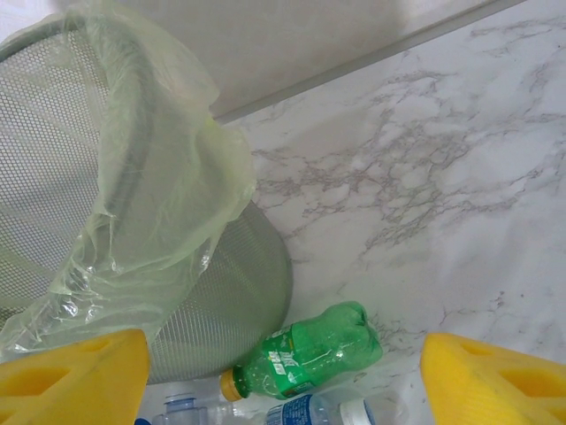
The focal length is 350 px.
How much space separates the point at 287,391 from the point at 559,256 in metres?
0.28

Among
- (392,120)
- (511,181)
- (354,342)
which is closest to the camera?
(354,342)

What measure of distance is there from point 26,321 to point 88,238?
4.0cm

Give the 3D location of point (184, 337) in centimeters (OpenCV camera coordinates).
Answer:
(-7.0, 8.7, 24.6)

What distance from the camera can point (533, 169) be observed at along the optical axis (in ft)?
1.17

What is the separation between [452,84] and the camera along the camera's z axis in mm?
433

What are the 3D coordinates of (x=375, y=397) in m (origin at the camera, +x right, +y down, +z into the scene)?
(0.088, 0.173, 0.329)

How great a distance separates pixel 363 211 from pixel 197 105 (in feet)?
0.89

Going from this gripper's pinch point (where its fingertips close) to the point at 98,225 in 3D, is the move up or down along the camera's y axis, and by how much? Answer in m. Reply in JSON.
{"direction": "up", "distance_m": 0.032}

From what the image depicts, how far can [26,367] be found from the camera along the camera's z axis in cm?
7.0

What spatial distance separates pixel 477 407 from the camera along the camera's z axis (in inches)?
2.70

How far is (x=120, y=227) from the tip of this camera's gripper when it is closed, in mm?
85

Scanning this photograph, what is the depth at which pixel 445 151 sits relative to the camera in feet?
1.31

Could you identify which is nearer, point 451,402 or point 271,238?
point 451,402

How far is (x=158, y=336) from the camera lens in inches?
8.67

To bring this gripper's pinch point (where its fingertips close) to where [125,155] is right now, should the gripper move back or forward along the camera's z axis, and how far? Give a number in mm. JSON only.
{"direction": "forward", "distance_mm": 55}

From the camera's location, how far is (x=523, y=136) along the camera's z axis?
0.37m

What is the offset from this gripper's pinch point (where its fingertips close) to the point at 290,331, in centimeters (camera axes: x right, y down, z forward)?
(0.7, 7.4, 23.6)

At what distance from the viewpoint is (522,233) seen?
0.34 meters

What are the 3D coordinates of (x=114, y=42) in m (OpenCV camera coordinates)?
(-0.095, -0.098, 0.195)

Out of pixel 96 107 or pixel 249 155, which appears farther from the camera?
pixel 96 107

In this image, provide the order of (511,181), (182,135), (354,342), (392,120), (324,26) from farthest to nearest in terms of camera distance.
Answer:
(324,26)
(392,120)
(511,181)
(354,342)
(182,135)

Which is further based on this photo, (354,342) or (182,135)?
(354,342)

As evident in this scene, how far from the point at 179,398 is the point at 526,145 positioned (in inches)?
17.97

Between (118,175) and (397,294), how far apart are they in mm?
302

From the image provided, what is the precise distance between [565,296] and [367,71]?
0.36m

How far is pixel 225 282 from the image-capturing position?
0.879ft
